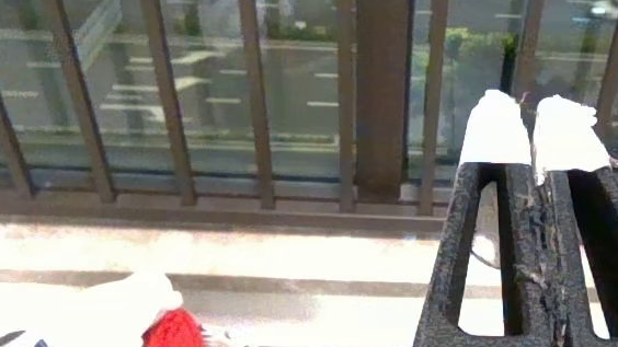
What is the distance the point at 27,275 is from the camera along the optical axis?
1276 millimetres

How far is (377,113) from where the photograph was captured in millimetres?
1060

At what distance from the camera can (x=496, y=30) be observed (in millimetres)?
955

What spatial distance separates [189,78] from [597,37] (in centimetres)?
60.5

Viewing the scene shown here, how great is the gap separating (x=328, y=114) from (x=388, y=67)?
149 millimetres

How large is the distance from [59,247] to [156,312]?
416mm

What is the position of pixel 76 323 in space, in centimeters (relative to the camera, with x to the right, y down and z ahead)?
(-25.0, 16.6, 86.9)

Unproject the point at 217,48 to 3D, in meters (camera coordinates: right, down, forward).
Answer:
(-0.125, -0.180, 1.069)

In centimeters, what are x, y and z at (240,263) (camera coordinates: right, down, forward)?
(-10.2, 14.3, 119.3)

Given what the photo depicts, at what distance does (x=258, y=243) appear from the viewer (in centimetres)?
120.7

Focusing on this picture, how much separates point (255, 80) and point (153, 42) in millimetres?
150

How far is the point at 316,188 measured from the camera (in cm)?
117.7

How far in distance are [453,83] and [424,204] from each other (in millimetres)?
206

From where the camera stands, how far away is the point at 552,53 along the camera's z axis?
0.97m

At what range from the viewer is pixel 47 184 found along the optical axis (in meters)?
1.32

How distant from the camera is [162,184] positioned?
1.27m

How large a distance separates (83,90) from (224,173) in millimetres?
243

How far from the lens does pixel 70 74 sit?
1.16m
